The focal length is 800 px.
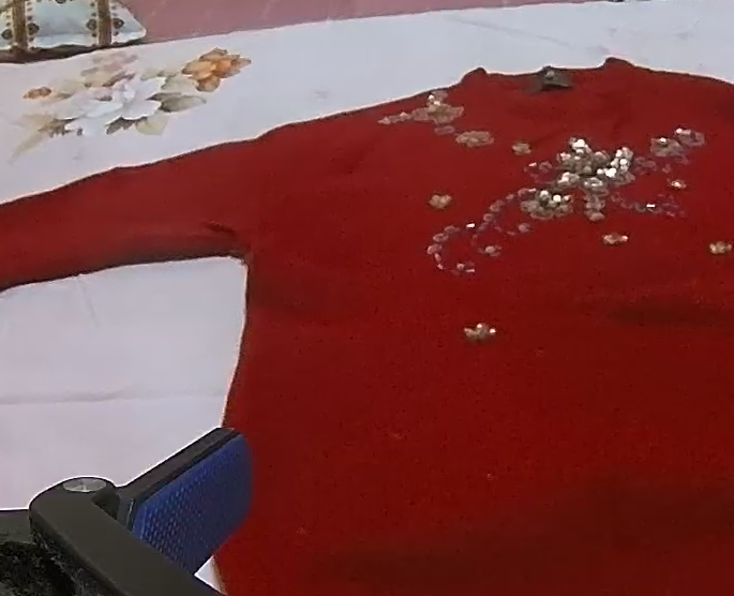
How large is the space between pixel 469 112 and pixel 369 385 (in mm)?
297

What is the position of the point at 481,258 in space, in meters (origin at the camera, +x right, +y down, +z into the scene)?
(0.067, -0.023, 0.468)

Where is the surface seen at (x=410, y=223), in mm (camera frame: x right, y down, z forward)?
(28, -47, 507)

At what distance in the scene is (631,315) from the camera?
0.409 m

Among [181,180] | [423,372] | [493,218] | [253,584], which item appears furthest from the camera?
[181,180]

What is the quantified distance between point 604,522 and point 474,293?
164 millimetres

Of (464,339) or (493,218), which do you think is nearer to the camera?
(464,339)

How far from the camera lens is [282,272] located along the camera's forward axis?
18.94 inches

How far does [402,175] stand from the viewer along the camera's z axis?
0.554 meters

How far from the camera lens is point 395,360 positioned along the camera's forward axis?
1.356 feet

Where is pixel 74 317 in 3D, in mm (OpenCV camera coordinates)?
(-191, 14, 494)

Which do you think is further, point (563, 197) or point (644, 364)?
point (563, 197)

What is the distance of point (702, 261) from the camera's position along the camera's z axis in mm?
431

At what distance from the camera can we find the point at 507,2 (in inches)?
54.67

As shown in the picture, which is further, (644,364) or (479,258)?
(479,258)

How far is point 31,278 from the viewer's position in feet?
1.748

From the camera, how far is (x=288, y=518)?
1.160 feet

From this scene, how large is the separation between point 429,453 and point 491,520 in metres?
0.047

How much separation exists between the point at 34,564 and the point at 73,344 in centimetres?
40.9

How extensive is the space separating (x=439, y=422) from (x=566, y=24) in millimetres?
541

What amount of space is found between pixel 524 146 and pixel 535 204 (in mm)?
77

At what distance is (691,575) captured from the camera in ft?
0.962

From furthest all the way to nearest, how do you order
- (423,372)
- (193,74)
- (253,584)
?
(193,74) > (423,372) > (253,584)
